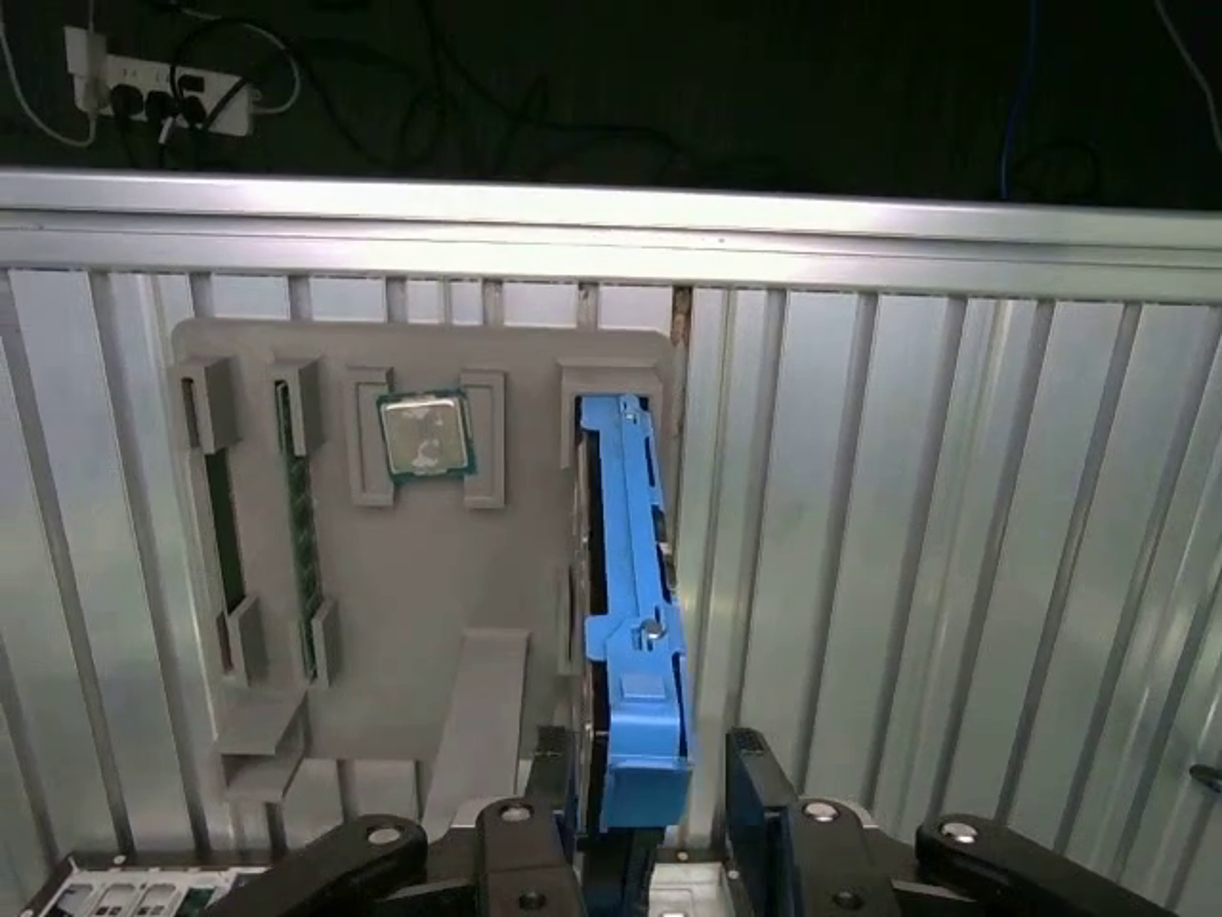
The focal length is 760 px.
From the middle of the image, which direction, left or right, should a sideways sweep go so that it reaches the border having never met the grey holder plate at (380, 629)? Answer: right
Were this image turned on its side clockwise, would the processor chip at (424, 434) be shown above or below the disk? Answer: above
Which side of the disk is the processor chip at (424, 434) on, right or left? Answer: left
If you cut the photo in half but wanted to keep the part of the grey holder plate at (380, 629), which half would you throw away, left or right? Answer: right
